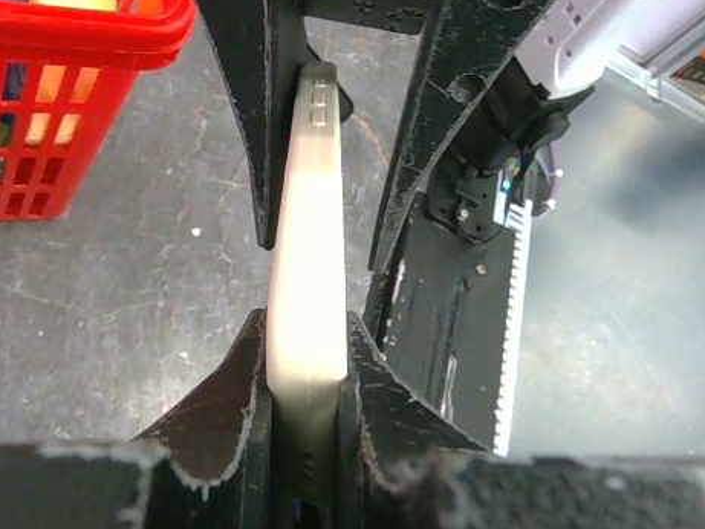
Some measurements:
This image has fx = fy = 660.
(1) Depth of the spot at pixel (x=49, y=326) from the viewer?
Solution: Approximately 432 mm
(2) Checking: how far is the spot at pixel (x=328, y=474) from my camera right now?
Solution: Approximately 101 mm
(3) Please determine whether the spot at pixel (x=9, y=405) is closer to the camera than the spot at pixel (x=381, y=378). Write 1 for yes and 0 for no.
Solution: 0
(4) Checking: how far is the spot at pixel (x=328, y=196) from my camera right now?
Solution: Approximately 132 mm
